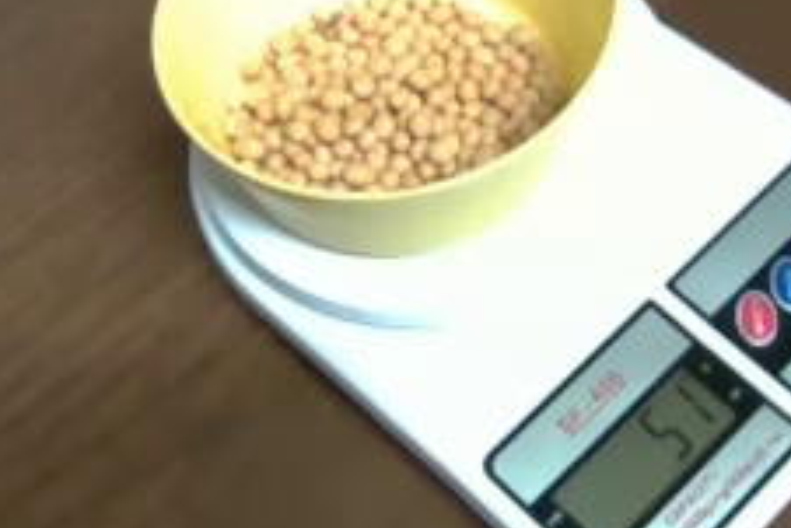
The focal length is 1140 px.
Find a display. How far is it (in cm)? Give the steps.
Pixel: (677, 424)
Edges: (580, 522), (712, 391)
Span in the image = √((712 − 580)² + (522 − 391)²) = 186 px
Physical span ≈ 5.0 cm
Distance from the camera = focal length × physical span ÷ span in the image = 1140 × 5.0 ÷ 186 = 30.6 cm
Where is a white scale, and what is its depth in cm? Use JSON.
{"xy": [624, 361], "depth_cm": 30.3}
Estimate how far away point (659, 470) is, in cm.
29.2
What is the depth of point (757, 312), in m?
0.307
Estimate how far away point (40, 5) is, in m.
0.418
